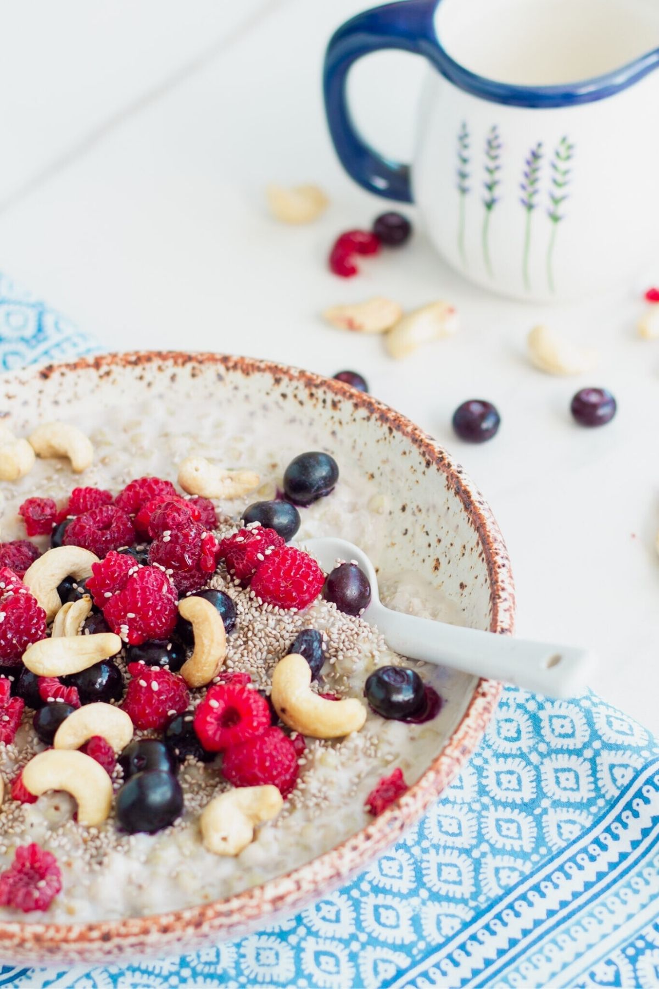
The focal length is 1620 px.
[INFO] measured depth of the cashew nut @ column 70, row 654: 435 millimetres.
[INFO] the white ceramic spoon camera range: 427 millimetres.
[INFO] the dark blueberry @ column 149, row 801 camera distance: 408 millimetres.
[INFO] the raspberry @ column 143, row 607/the spot at column 536, row 172 farther from lens: The spot at column 536, row 172.
[INFO] the spot at column 344, row 718 depth value: 425 millimetres.
